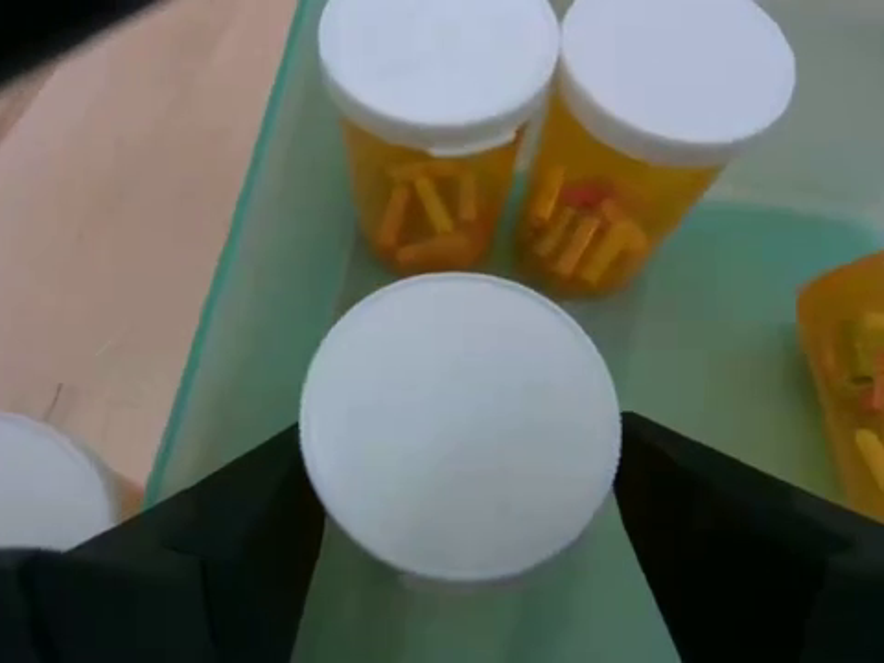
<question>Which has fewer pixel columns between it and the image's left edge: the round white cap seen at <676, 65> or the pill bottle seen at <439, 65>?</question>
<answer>the pill bottle</answer>
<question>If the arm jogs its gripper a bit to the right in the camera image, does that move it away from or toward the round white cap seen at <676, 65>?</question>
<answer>toward</answer>
